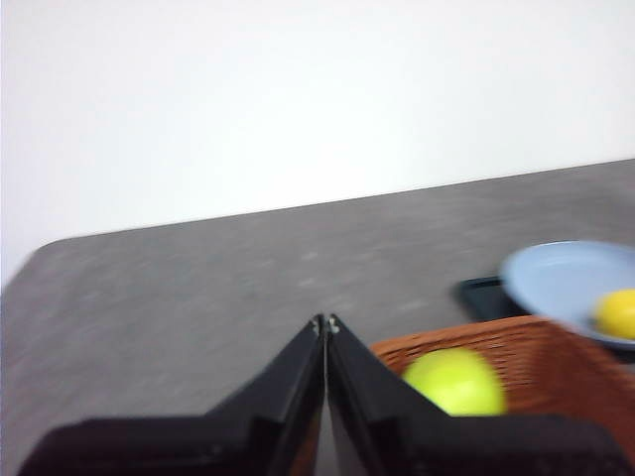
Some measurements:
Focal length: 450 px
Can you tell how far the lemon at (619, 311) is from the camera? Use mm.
approx. 436 mm
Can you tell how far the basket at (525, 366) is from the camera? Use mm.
approx. 410 mm
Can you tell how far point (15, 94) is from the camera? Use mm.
approx. 657 mm
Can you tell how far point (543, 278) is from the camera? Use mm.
approx. 565 mm
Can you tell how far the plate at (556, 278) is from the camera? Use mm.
approx. 566 mm
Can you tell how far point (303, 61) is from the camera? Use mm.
approx. 726 mm
